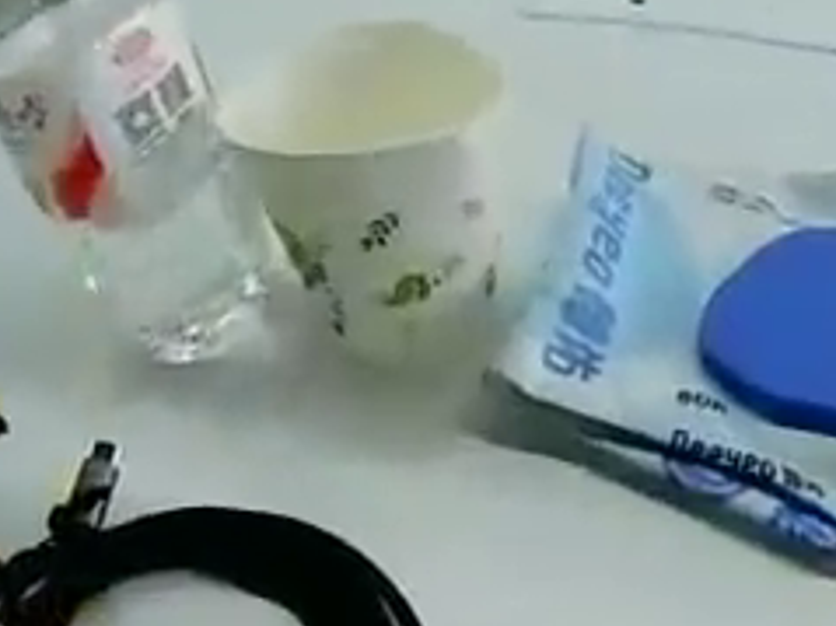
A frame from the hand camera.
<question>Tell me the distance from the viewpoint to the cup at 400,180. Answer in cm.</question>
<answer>~15.6 cm.</answer>
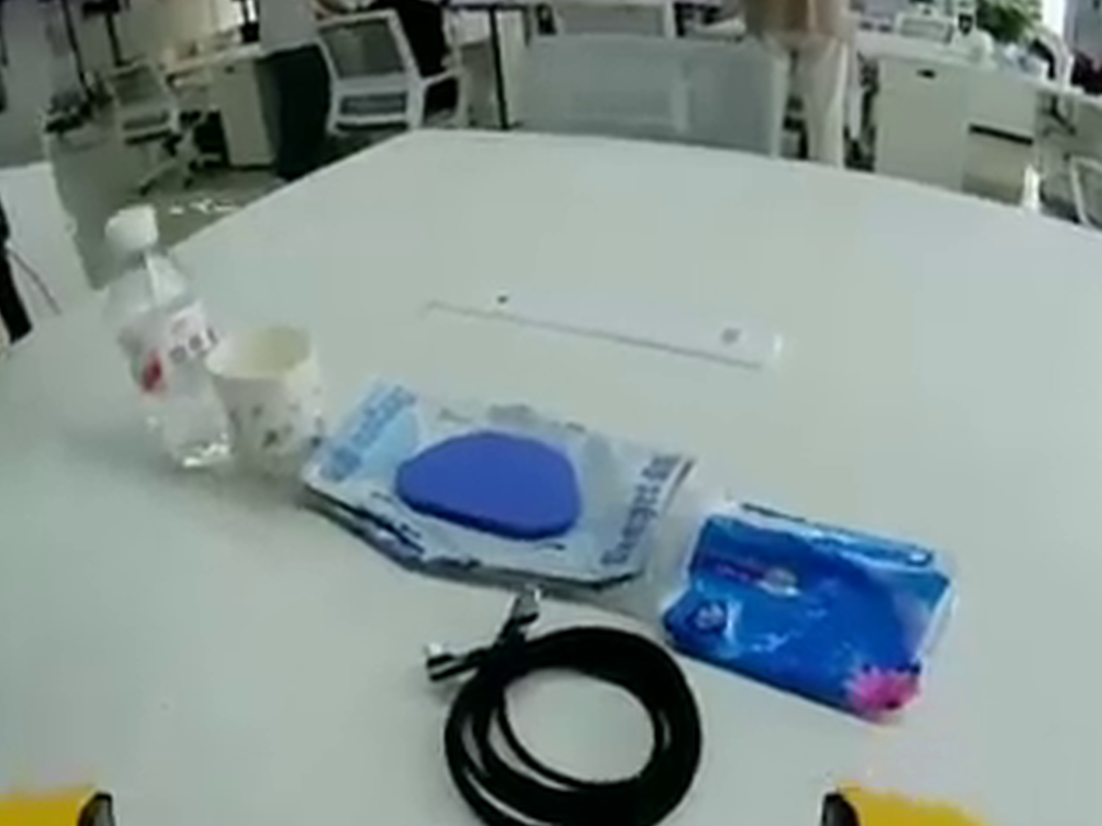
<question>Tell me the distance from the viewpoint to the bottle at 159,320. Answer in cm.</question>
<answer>~42.3 cm.</answer>
